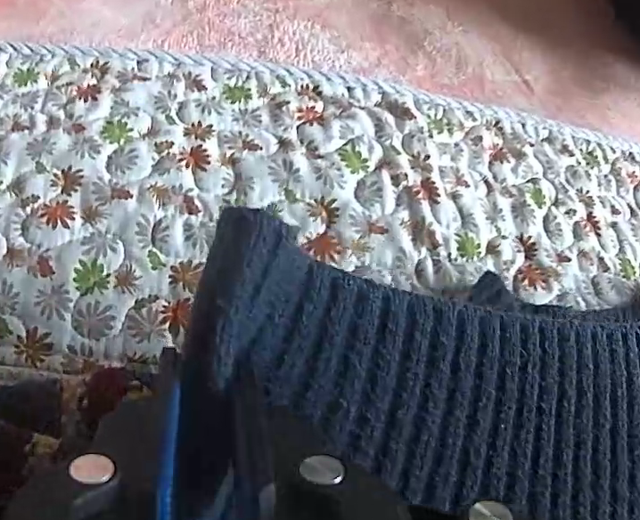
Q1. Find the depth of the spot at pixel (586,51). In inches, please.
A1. 13.7

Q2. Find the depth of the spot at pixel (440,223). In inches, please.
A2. 9.1

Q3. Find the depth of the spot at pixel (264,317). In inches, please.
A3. 4.9

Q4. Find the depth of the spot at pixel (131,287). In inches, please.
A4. 7.2

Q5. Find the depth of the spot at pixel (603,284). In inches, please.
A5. 9.6

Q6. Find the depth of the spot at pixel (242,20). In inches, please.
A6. 10.8

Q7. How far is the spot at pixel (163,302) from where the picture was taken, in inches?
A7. 7.2

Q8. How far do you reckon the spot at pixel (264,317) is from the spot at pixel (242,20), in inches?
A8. 8.2

